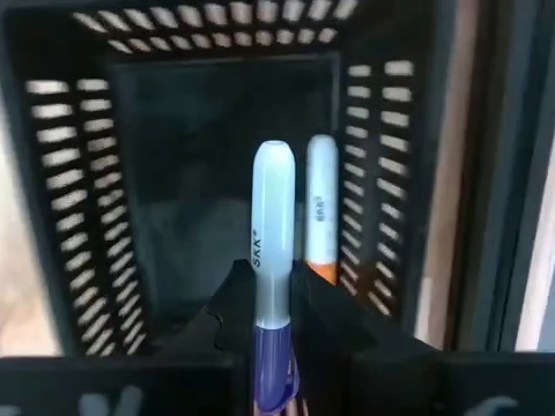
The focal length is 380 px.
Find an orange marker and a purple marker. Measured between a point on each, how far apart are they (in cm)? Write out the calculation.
Orange marker: pixel (323, 208), depth ≈ 14.7 cm
Purple marker: pixel (271, 232), depth ≈ 9.3 cm
Offset across the image ≈ 2.6 cm
Depth offset = 14.7 − 9.3 = 5.4 cm
Total distance = √(offset across the image² + depth offset²) = √(2.6² + 5.4²) = 6.0 cm
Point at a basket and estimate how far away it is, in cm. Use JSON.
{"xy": [84, 186], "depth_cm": 12.5}
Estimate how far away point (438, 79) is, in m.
0.092
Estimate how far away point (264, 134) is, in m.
0.146
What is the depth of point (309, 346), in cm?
7.8
